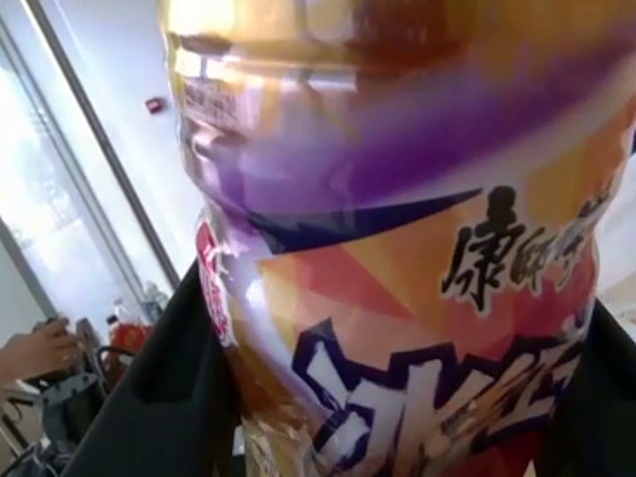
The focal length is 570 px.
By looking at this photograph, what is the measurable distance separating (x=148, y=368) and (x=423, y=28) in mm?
61

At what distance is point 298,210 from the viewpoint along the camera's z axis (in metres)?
0.06

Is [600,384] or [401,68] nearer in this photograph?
[401,68]

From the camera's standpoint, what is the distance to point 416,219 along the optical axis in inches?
2.44

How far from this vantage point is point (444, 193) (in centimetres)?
6.1

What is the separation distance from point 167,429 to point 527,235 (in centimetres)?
5.2

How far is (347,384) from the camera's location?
72 mm

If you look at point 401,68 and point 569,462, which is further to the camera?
point 569,462

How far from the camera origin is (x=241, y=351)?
79 mm

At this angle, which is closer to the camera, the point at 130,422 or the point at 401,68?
the point at 401,68

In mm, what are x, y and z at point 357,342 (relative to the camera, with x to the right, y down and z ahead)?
(5, 13, 69)

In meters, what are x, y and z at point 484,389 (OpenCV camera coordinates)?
(0.022, 0.020, 0.074)

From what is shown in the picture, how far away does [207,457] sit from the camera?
75 mm

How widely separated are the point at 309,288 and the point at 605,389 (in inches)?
1.89

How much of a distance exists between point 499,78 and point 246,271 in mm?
37

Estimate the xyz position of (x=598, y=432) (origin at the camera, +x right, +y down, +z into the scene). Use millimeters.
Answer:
(37, 25, 72)

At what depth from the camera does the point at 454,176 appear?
6.0cm

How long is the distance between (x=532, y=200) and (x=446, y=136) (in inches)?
0.55

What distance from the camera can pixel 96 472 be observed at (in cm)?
6.9

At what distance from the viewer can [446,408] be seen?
2.91 inches
